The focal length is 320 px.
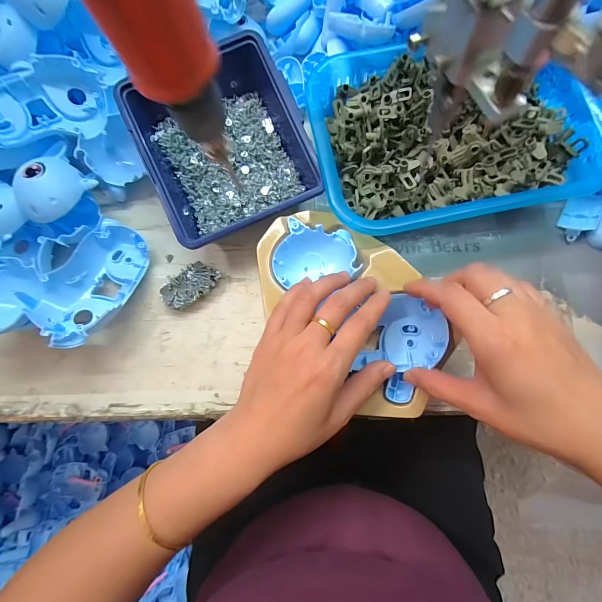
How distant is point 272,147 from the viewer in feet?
1.082

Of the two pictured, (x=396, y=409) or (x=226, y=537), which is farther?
(x=226, y=537)

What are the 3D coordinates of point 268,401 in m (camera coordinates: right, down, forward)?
(-0.022, 0.067, 0.216)

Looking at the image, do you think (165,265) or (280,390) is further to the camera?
(165,265)

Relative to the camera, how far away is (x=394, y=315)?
281mm

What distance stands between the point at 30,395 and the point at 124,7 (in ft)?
1.162

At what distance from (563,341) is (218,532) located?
416 millimetres

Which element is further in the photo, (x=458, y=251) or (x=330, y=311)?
(x=458, y=251)

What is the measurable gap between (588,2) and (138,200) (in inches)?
19.01

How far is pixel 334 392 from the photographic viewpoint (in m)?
0.214

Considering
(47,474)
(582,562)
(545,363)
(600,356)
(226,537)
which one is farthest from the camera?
(582,562)

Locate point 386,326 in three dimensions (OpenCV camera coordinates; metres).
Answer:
(0.075, 0.022, 0.280)

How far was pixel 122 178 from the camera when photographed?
336mm

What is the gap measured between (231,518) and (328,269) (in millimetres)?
325

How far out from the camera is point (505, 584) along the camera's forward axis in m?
0.855

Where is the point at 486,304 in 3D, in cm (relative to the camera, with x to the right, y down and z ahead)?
(12.0, 0.2, 20.6)

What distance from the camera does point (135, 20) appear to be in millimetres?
96

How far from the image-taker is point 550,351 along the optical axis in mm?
185

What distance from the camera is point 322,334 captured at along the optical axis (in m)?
0.223

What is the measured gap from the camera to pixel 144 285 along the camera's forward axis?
32.8 cm

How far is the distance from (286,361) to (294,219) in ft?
0.436

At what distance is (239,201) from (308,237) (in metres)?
0.088

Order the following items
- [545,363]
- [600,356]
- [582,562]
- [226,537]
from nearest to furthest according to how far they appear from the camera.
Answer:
[545,363]
[600,356]
[226,537]
[582,562]
